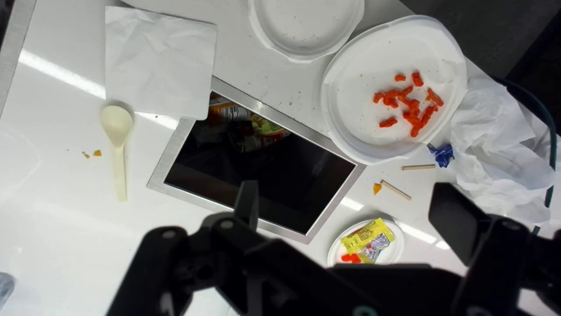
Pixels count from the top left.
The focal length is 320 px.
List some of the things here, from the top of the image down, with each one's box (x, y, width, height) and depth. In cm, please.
- white plate: [248, 0, 116, 63], 40.8 cm
- crumpled white tissue: [105, 6, 112, 113], 38.8 cm
- white plate: [321, 16, 146, 149], 44.2 cm
- orange food crumb: [412, 72, 12, 14], 46.4 cm
- crumpled white tissue: [451, 78, 104, 146], 53.0 cm
- orange food crumb: [426, 88, 18, 19], 48.1 cm
- white plastic spoon: [100, 105, 33, 97], 40.2 cm
- blue crumpled wrapper: [427, 144, 27, 24], 53.7 cm
- yellow candy wrapper: [341, 218, 54, 44], 58.3 cm
- white plate: [327, 219, 78, 48], 62.2 cm

